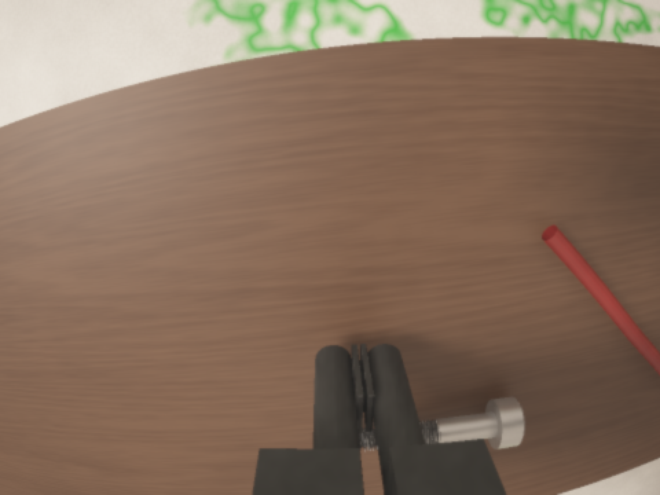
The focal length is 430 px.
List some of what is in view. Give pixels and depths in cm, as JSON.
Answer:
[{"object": "bolt", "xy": [486, 425], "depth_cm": 13.7}]

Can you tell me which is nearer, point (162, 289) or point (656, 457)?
point (162, 289)

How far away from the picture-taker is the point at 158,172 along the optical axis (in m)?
0.123

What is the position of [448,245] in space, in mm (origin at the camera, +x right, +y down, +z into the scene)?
(37, -1, 131)

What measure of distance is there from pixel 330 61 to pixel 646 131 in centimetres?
11.1

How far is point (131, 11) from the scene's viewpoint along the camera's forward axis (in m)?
0.109

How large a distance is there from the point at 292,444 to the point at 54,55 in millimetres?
164

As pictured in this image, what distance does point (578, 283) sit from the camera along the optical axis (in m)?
0.135

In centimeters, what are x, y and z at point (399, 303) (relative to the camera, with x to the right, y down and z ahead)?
(2.2, 1.8, 13.6)

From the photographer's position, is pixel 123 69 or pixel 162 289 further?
pixel 162 289

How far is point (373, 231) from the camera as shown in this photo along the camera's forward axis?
129 millimetres

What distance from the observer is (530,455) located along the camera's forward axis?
16.0 centimetres

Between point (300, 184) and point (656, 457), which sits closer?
point (300, 184)

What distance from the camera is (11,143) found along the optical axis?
119 mm

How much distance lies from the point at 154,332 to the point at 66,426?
0.077 m

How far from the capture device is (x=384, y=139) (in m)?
0.121

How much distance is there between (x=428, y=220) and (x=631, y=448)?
0.168m

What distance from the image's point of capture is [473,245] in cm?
13.1
